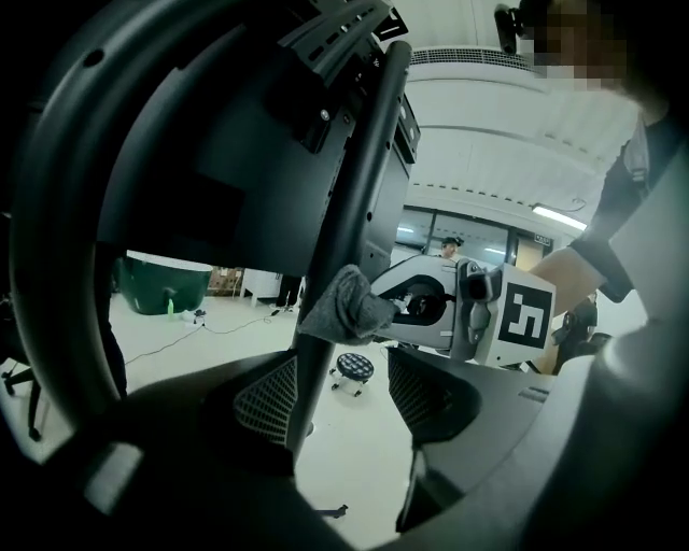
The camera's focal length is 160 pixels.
Q: How far from the camera would you say the spot at (354,411) is, in inches?
A: 39.6 inches
Q: camera to the spot at (295,141) distance pls
(in inches)
A: 6.8 inches
Q: camera distance: the spot at (192,292) less than the spot at (427,329)?
A: nope
